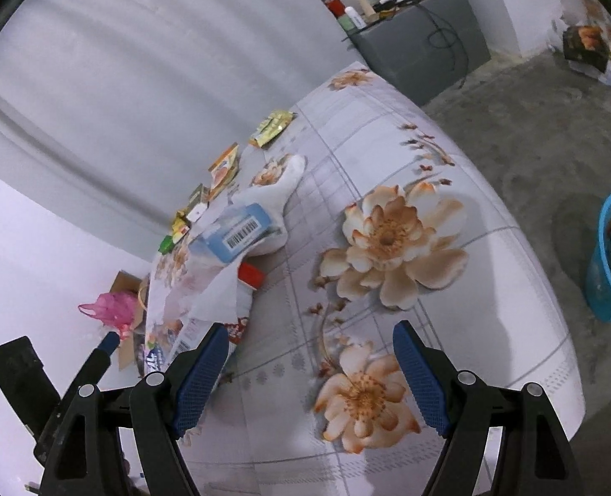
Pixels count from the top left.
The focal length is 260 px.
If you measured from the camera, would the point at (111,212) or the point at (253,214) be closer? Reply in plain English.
From the camera's viewpoint, the closer of the point at (111,212) and the point at (253,214) is the point at (253,214).
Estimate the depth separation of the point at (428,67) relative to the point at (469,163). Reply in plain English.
The depth offset of the point at (428,67) relative to the point at (469,163) is 21.5 inches.
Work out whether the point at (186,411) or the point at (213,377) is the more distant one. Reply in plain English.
When the point at (186,411) and the point at (213,377) are compared by camera distance, the farther is the point at (213,377).
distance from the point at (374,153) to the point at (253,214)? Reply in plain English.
The distance from the point at (374,153) to the point at (253,214) is 5.4 inches.
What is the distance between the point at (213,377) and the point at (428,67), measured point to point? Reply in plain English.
The estimated distance from the point at (428,67) to the point at (213,377) is 44.5 inches.
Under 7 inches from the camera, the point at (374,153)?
No
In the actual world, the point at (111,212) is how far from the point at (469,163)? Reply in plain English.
Measured point to point, the point at (111,212) and the point at (469,163) are 58.8 inches apart.
